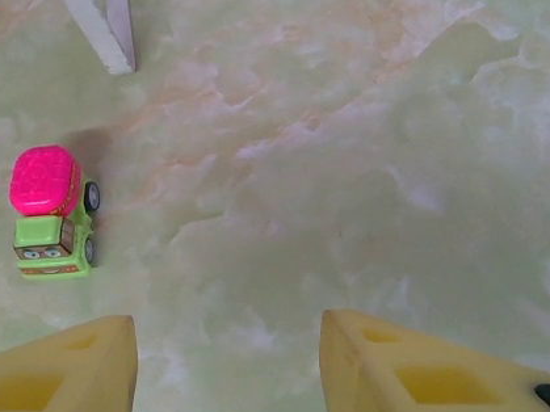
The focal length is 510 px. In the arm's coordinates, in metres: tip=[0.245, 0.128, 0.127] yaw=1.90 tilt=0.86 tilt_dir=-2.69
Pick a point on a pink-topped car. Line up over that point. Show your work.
Pink-topped car: pixel (51, 209)
Going straight down, the gripper lands at: (270, 351)
Offset right in the image ≈ -0.081 m
Offset up in the image ≈ 0.053 m
Image right, in the arm's axes = (cos(yaw), sin(yaw)) = (cos(1.90), sin(1.90)) = (-0.323, 0.946)
Image up, in the arm's axes = (-sin(yaw), cos(yaw)) = (-0.946, -0.323)
Move = offset right · image right + offset up · image up = -0.081 · (-0.323, 0.946) + 0.053 · (-0.946, -0.323) = (-0.024, -0.094) m
New position = tip + move = (0.245, 0.128) + (-0.024, -0.094) = (0.221, 0.034) m
Distance to move = √((-0.024)² + (-0.094)²) = 0.097 m
Lined up to begin with (within 0.02 m)? 0.097 ≥ 0.02, so no
